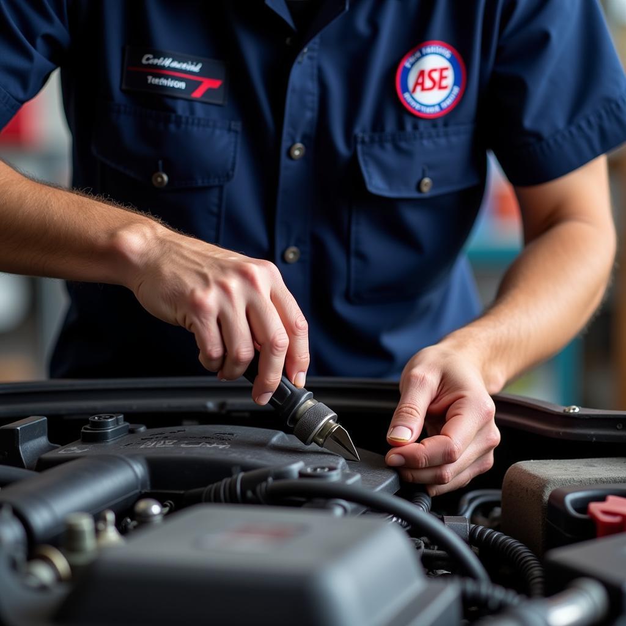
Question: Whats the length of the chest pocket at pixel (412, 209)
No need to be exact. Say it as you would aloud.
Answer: twenty centimetres

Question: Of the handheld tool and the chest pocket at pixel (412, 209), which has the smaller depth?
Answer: the handheld tool

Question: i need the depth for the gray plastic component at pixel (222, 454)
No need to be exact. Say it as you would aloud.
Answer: eighty-six centimetres

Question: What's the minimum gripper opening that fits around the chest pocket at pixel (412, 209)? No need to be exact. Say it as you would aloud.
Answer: thirteen centimetres

